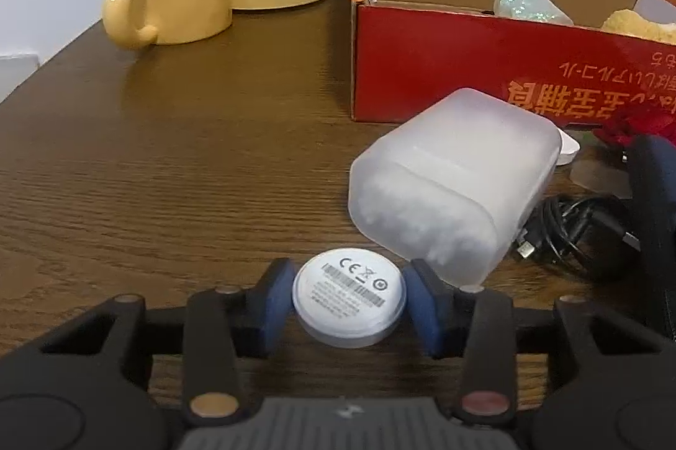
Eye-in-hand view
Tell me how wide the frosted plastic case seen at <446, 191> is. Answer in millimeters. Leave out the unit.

64

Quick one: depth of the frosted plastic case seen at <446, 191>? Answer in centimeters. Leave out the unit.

16.2

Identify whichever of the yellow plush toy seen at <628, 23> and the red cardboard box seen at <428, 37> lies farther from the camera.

yellow plush toy

